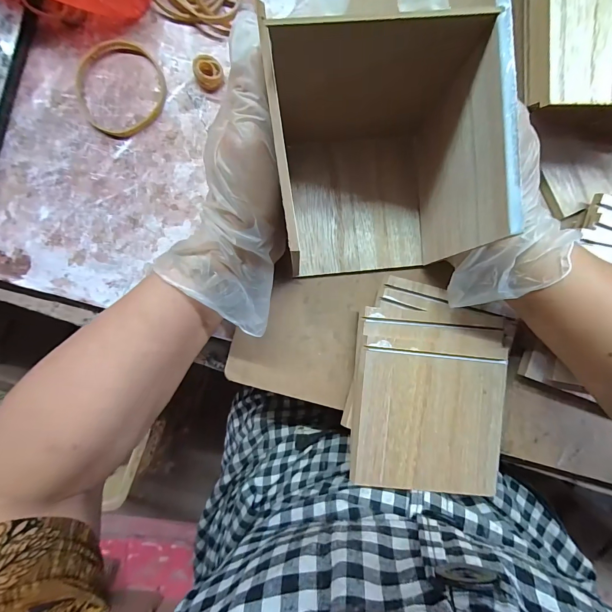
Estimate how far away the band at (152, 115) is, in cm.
24.6
